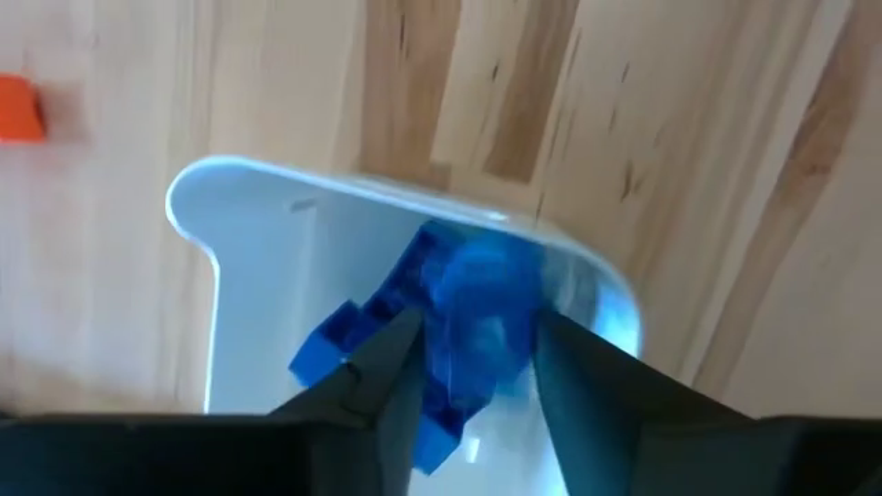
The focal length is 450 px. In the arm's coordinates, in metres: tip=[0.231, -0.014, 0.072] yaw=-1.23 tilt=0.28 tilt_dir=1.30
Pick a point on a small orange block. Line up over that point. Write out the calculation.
Small orange block: at (22, 130)
Spot straight below the gripper: (514, 260)
Error right in the picture ≈ -0.247 m
Error up in the picture ≈ 0.060 m
Picture right, in the arm's axes = (cos(yaw), sin(yaw)) = (cos(-1.23), sin(-1.23)) = (0.334, -0.942)
Picture up, in the arm's axes = (-sin(yaw), cos(yaw)) = (0.942, 0.334)
Move = error right · picture right + error up · picture up = -0.247 · (0.334, -0.942) + 0.060 · (0.942, 0.334) = (-0.026, 0.253) m
Target = tip + move = (0.231, -0.014) + (-0.026, 0.253) = (0.205, 0.239) m
Distance to move = √((-0.026)² + 0.253²) = 0.254 m
Lined up already (within 0.02 m)? 0.254 ≥ 0.02, so no
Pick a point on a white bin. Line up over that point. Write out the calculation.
White bin: at (301, 233)
Spot straight below the gripper: (514, 260)
Error right in the picture ≈ -0.099 m
Error up in the picture ≈ 0.009 m
Picture right, in the arm's axes = (cos(yaw), sin(yaw)) = (cos(-1.23), sin(-1.23)) = (0.334, -0.942)
Picture up, in the arm's axes = (-sin(yaw), cos(yaw)) = (0.942, 0.334)
Move = error right · picture right + error up · picture up = -0.099 · (0.334, -0.942) + 0.009 · (0.942, 0.334) = (-0.025, 0.096) m
Target = tip + move = (0.231, -0.014) + (-0.025, 0.096) = (0.206, 0.082) m
Distance to move = √((-0.025)² + 0.096²) = 0.099 m
Lined up already (within 0.02 m)? 0.099 ≥ 0.02, so no
